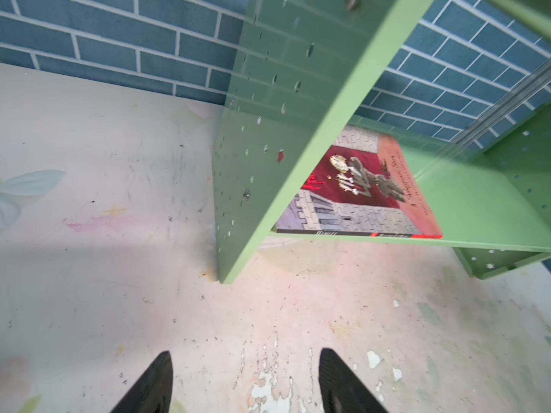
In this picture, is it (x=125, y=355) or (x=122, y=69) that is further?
(x=122, y=69)

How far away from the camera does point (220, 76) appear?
462 millimetres

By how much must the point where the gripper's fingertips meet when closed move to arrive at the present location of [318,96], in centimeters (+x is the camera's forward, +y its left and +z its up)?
(2.7, -3.2, 10.5)

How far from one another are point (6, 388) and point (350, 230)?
11.98 inches

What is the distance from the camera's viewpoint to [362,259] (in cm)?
39.3

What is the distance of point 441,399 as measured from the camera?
31.2cm

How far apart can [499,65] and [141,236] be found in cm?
87.0

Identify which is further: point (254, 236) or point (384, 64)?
point (254, 236)

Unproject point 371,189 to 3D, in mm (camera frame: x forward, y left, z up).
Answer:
(256, -96, 15)

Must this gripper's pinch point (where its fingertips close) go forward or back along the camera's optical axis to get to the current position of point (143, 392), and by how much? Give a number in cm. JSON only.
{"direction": "back", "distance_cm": 2.7}

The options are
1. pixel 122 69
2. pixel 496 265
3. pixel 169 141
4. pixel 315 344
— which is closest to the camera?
pixel 315 344

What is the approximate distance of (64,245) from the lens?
0.716 feet

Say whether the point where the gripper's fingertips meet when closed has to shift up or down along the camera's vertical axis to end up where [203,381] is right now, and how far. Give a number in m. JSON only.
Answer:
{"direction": "down", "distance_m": 0.101}

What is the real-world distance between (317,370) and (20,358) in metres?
0.29

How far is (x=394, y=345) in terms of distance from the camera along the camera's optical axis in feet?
1.08

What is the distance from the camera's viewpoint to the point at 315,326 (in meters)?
0.29

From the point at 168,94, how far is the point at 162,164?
198mm

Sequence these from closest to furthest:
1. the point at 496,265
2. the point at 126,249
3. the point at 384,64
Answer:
the point at 384,64
the point at 126,249
the point at 496,265

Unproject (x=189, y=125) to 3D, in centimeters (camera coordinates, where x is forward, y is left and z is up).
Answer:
(40.2, 15.5, 13.2)

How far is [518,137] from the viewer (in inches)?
18.48

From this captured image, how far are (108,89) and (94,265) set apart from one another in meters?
0.30

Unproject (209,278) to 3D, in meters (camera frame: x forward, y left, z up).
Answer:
(0.266, 0.081, -0.082)

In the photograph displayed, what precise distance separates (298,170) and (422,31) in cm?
56.6

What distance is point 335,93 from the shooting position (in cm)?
10.4

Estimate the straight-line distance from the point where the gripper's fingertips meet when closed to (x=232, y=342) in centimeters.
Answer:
17.2

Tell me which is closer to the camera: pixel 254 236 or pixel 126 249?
pixel 254 236

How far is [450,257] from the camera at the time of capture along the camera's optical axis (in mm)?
501
